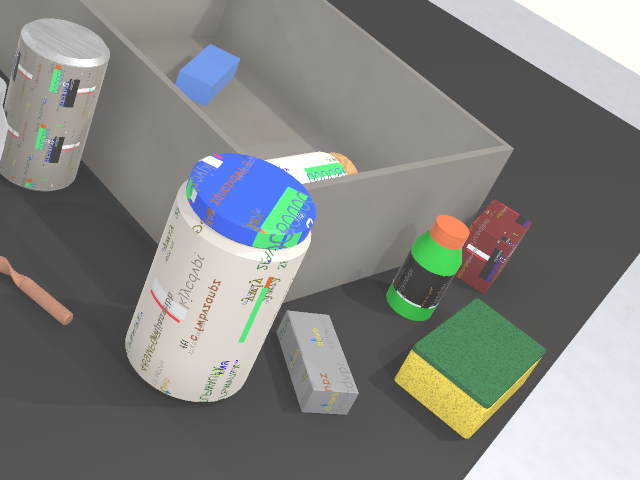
For the jar seen at [219, 276], the width is 85 mm.
At full length, the bottle seen at [428, 269] measures close to 93 mm.
The span of the box seen at [316, 363] from edge to edge is 42 mm.
